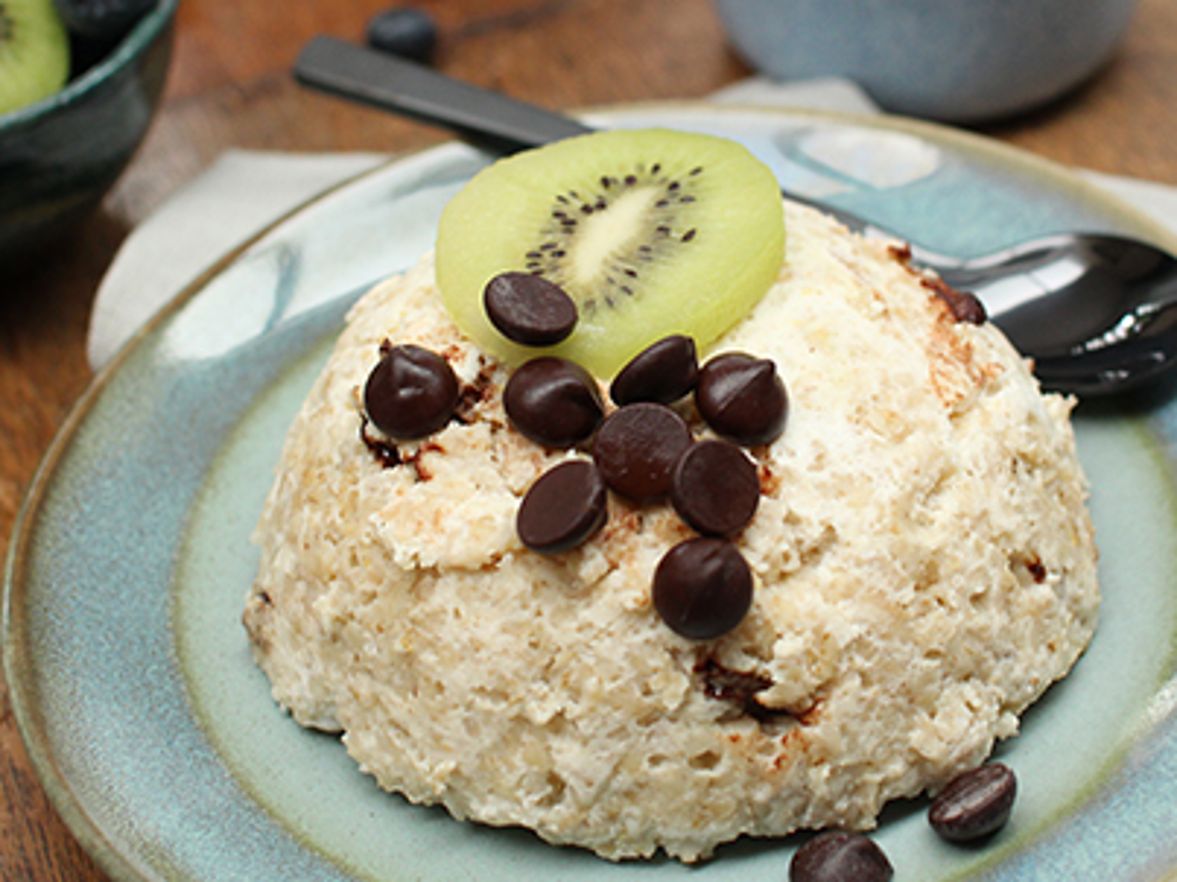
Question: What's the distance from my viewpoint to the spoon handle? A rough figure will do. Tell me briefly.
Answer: Roughly 41 cm.

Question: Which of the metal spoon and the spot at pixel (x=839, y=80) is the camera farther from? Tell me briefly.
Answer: I'd go with the spot at pixel (x=839, y=80).

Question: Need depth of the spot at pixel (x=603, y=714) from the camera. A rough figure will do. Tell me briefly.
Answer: Around 33 cm.

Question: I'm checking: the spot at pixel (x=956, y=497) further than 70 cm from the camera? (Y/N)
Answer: N

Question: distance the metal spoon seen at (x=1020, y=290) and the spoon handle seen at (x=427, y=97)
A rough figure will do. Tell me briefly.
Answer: Close to 10 cm.

